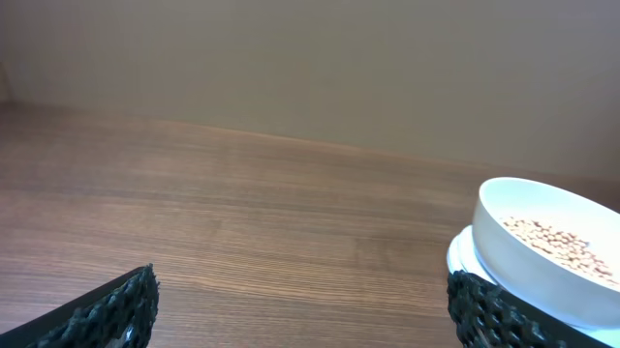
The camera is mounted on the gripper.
[request] Please say distance from gripper finger tip until the bowl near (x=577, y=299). Roughly is fine. Tell me briefly.
[reply] Straight-line range from the fingertips to the bowl: 0.25 m.
